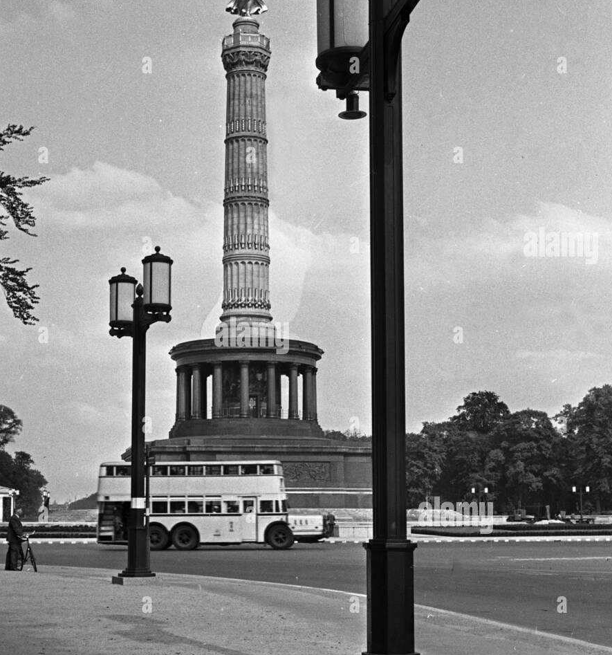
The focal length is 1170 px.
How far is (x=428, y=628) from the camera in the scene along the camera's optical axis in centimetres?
1306

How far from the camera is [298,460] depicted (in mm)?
65956

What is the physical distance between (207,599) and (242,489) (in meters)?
25.7

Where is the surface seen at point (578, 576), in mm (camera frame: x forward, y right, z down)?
(24153, 5570, 5097)

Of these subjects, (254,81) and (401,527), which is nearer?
(401,527)

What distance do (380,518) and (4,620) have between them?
259 inches

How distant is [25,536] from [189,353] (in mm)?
51451

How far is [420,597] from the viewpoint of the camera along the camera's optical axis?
1845 centimetres

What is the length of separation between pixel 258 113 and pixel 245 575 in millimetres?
51399

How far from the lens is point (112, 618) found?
1327 centimetres

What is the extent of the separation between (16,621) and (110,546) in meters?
30.1

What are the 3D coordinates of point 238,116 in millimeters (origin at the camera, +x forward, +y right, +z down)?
(72122, -4154, -12875)

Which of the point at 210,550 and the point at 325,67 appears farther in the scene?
the point at 210,550

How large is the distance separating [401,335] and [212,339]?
66464mm

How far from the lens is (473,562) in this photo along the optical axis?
2995cm

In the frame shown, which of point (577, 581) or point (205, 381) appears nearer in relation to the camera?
point (577, 581)

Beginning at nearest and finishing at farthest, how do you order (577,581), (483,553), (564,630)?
(564,630)
(577,581)
(483,553)

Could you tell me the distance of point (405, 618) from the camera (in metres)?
7.88

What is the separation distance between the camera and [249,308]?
7269 centimetres

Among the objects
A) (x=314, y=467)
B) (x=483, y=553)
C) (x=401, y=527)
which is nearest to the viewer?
(x=401, y=527)

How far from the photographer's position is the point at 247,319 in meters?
72.5

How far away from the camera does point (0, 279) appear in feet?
49.7

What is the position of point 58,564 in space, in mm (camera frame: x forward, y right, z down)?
(28194, -6026, 5775)
